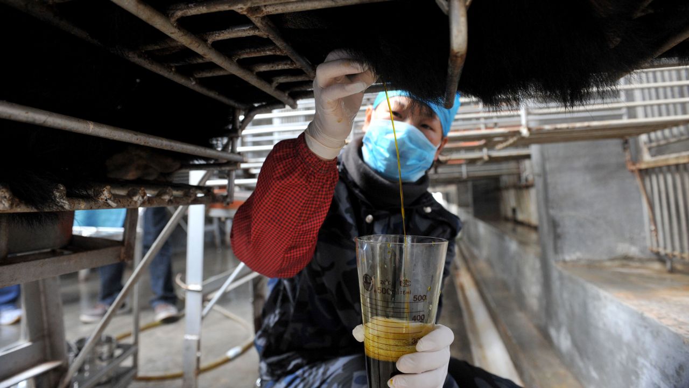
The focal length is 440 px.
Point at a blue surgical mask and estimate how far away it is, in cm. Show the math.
Position in the image: (388, 154)
Edge pixels: (364, 137), (432, 164)
Apparent size = √((432 − 364)² + (164 − 137)²) = 73 px
Actual size ≈ 13.9 cm
Depth = focal length × actual size / apparent size = 440 × 13.9 / 73 = 83.8 cm
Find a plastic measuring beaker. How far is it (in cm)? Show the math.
Position in the image: (396, 297)
Edge pixels: (381, 387), (407, 236)
Apparent size = √((407 − 381)² + (387 − 236)²) = 153 px
Actual size ≈ 16.7 cm
Depth = focal length × actual size / apparent size = 440 × 16.7 / 153 = 48.0 cm
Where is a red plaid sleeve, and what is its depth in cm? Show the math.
Position in the image: (285, 210)
Edge pixels: (260, 272), (302, 133)
Apparent size = √((302 − 260)² + (272 − 133)²) = 145 px
Actual size ≈ 23.4 cm
Depth = focal length × actual size / apparent size = 440 × 23.4 / 145 = 71.0 cm
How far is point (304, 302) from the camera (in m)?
0.864
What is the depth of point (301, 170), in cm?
65.8
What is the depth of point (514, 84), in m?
0.468
